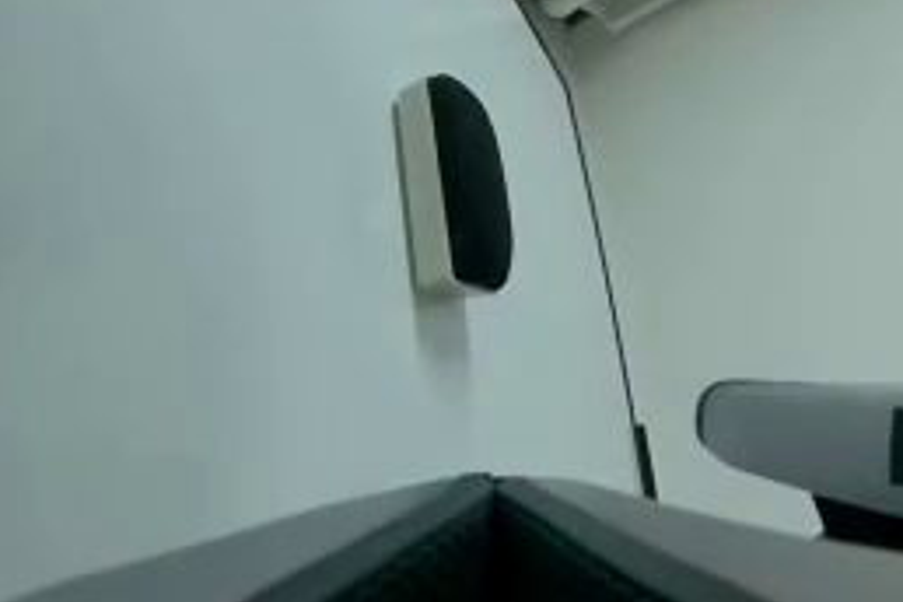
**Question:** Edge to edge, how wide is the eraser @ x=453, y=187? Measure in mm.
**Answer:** roughly 54 mm

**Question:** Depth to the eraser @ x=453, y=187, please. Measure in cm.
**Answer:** roughly 25.1 cm

